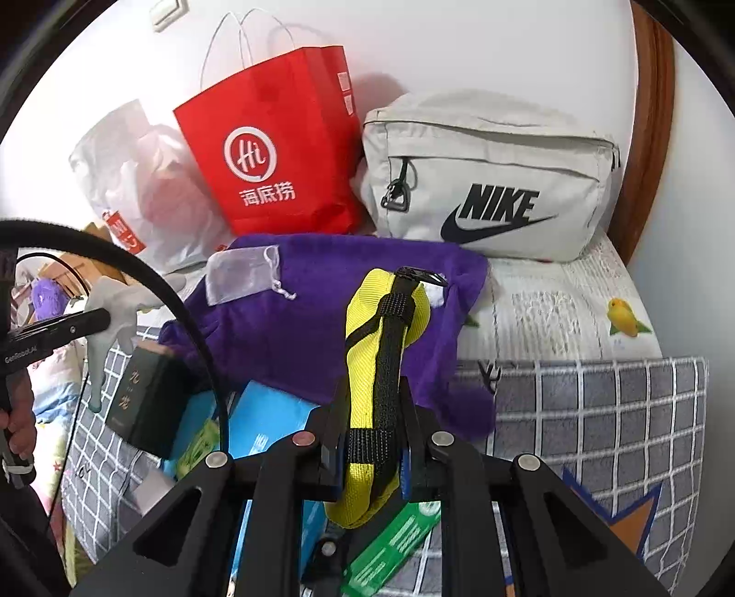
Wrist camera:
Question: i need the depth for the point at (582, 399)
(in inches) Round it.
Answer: I'd say 7 in.

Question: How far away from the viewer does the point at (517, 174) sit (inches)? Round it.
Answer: Maybe 10 in.

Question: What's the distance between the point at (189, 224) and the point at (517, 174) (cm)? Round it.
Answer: Around 48 cm.

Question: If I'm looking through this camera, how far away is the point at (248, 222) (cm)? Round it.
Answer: Around 41 cm.

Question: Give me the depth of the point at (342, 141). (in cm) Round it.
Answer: Close to 31 cm.

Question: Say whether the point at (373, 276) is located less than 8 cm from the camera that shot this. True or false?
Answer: False.

